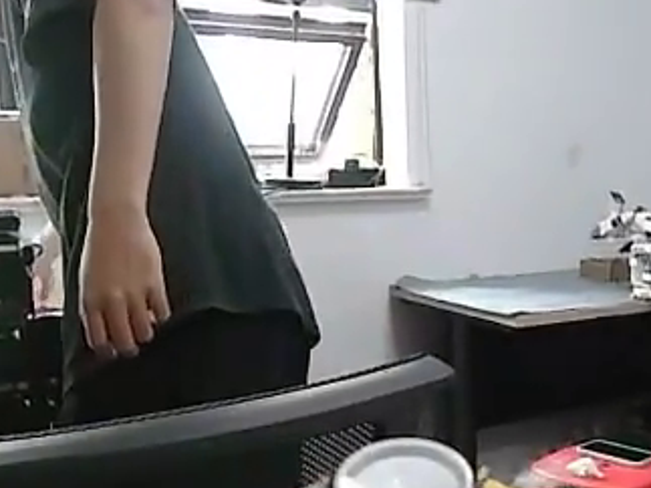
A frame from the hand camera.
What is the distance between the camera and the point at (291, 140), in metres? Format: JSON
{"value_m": 2.50}

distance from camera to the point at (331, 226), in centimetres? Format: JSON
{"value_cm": 244}

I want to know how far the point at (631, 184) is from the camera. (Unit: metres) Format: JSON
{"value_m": 2.89}

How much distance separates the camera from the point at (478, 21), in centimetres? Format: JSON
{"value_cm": 265}

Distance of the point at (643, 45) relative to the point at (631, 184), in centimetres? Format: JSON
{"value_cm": 45}

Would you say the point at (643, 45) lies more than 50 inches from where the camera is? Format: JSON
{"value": true}

